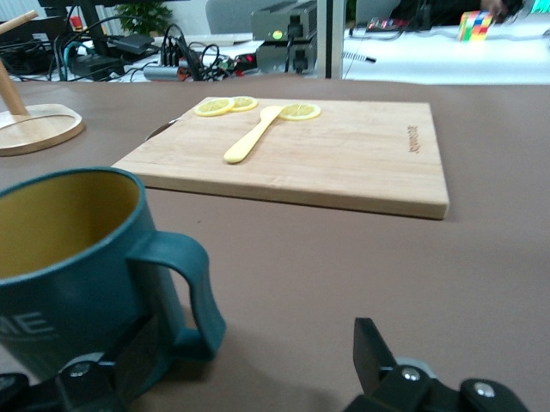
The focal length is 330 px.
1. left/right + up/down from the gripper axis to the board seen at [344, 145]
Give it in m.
0.081m to the right, 0.114m up
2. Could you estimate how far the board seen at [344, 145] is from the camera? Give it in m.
0.358m
